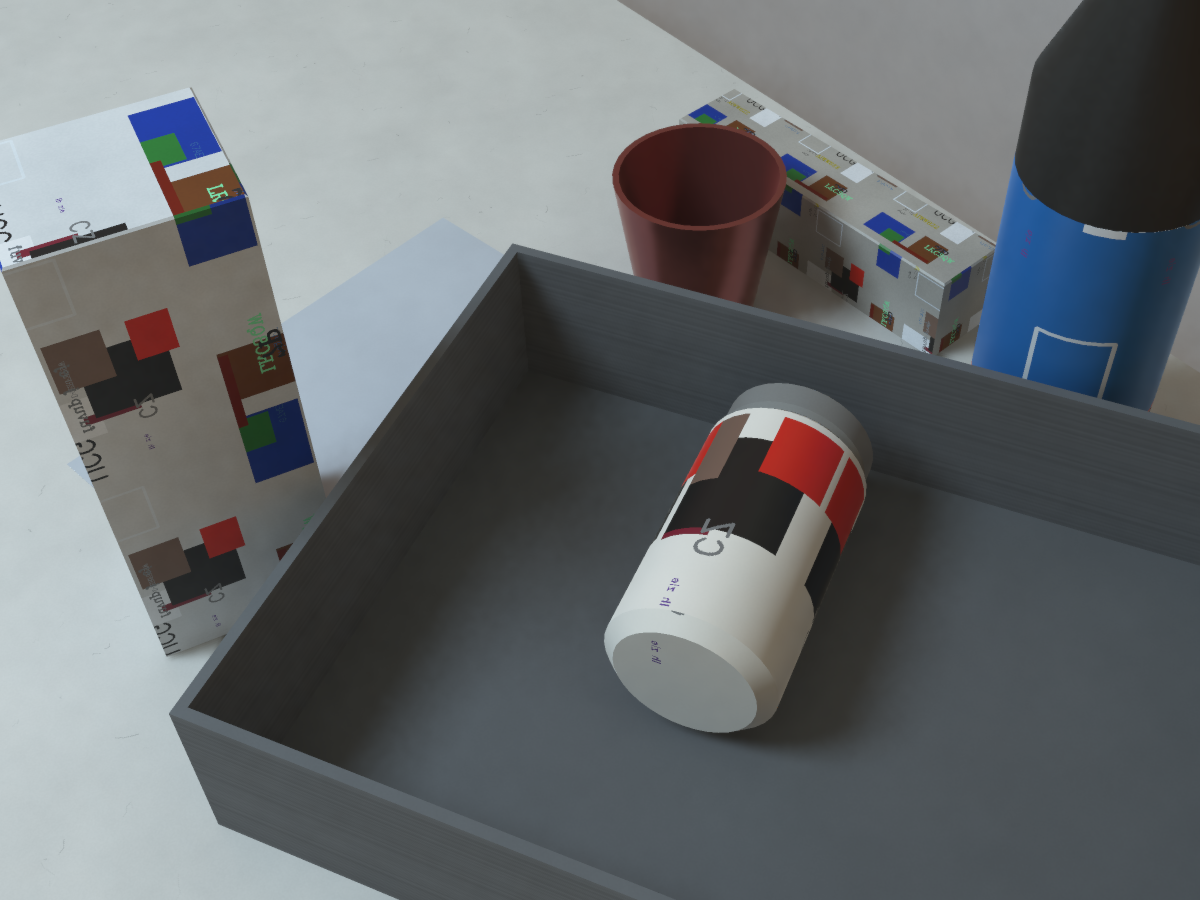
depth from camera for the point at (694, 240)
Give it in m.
0.662 m
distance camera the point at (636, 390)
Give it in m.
0.684 m
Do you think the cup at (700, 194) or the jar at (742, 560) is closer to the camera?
The jar
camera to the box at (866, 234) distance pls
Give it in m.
0.698 m
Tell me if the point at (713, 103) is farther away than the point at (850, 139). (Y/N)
N
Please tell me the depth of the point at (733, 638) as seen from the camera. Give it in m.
0.522 m
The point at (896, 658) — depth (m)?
0.590 m
